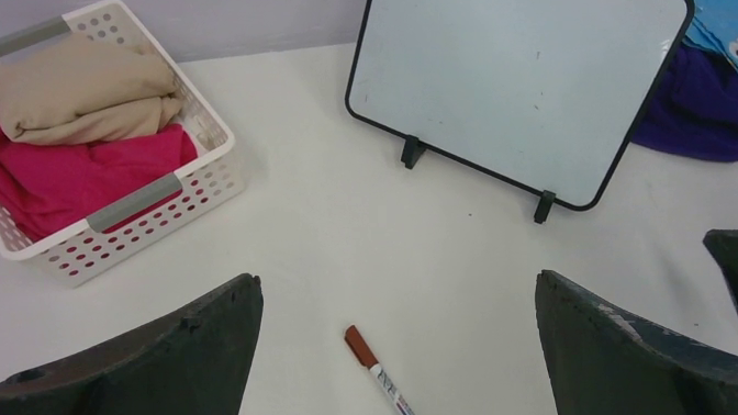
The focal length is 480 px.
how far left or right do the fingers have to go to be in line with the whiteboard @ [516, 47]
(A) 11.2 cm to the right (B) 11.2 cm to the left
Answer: (A) 11.2 cm to the right
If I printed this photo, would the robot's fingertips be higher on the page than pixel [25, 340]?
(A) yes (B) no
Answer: (A) yes
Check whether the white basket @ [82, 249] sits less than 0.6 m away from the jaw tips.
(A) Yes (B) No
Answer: (A) Yes
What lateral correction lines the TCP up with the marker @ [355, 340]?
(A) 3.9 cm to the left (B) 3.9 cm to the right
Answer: (A) 3.9 cm to the left
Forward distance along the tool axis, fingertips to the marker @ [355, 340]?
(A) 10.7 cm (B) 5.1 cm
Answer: (A) 10.7 cm
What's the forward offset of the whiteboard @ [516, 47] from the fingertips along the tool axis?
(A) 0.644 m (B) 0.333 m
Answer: (B) 0.333 m
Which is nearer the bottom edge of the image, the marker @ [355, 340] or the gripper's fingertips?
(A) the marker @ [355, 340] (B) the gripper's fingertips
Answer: (A) the marker @ [355, 340]
